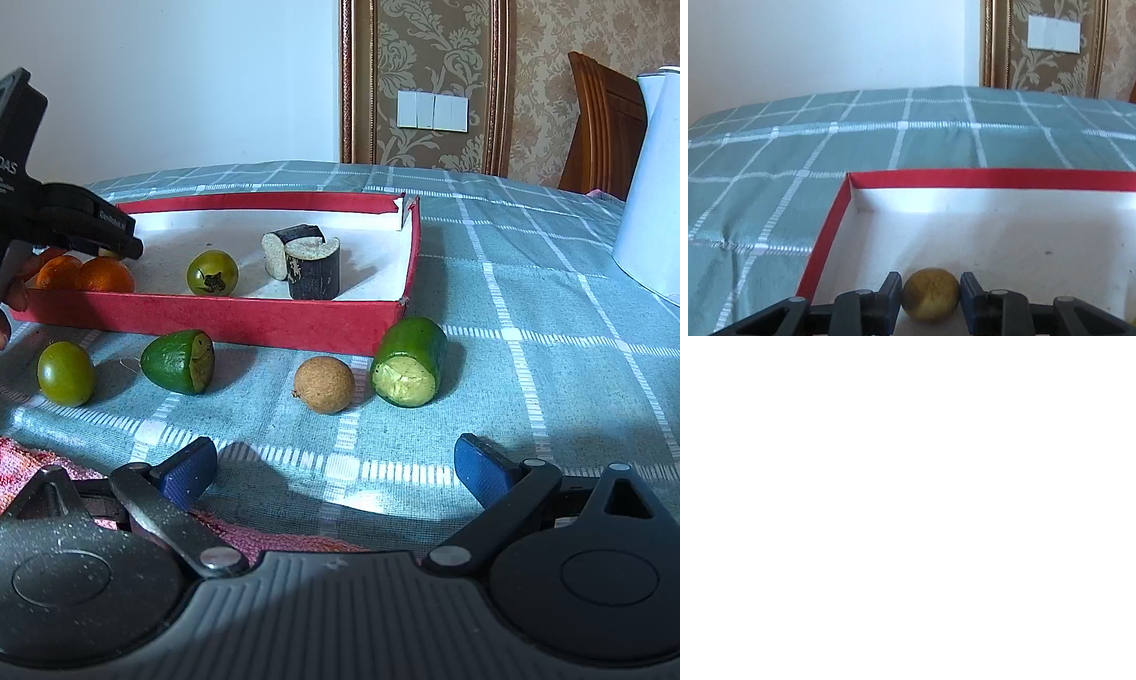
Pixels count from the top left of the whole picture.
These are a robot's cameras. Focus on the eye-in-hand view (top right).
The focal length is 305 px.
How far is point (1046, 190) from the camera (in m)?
0.22
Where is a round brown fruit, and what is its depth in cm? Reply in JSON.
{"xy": [931, 295], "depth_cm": 13.9}
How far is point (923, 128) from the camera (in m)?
0.36
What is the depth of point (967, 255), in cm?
19.2
